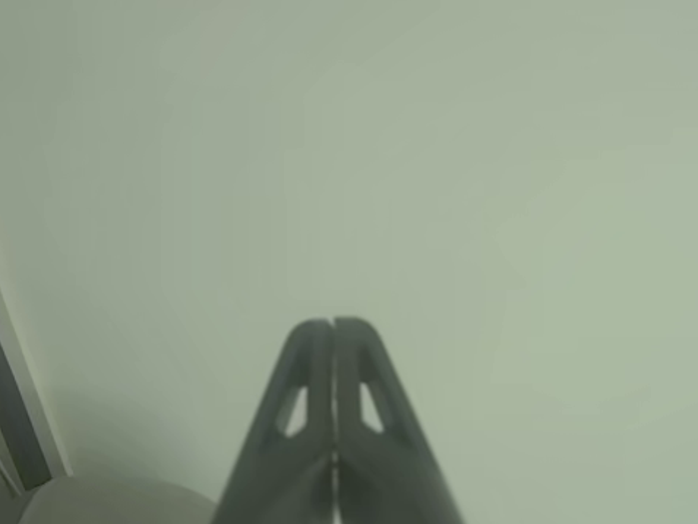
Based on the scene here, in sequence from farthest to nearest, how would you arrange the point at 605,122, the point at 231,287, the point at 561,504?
the point at 561,504, the point at 231,287, the point at 605,122

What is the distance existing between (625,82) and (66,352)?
0.709m

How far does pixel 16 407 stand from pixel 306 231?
0.474m

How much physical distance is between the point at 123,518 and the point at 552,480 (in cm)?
53.9

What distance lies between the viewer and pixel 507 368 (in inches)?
33.66

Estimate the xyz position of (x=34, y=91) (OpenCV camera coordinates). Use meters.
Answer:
(-0.320, -0.175, 0.731)

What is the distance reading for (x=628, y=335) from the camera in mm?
821

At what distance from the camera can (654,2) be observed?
2.137 feet

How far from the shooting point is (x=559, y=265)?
78.6cm

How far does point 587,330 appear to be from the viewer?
2.696 ft

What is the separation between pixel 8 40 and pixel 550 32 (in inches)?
20.72

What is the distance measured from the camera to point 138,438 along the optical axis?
3.132ft

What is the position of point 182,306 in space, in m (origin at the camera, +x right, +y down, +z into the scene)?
(-0.195, 0.052, 0.845)

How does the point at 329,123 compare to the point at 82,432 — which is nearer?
the point at 329,123

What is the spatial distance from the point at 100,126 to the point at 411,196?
33.3 cm

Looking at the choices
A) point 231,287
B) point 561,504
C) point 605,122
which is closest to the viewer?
point 605,122

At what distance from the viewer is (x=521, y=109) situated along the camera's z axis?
2.320 ft

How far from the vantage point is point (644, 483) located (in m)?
0.914

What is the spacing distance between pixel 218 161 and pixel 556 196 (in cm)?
35.5

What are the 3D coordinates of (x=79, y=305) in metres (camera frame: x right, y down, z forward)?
(-0.321, 0.051, 0.855)

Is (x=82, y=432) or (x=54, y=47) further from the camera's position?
(x=82, y=432)

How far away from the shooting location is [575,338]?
829 millimetres

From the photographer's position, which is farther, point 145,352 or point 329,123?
point 145,352
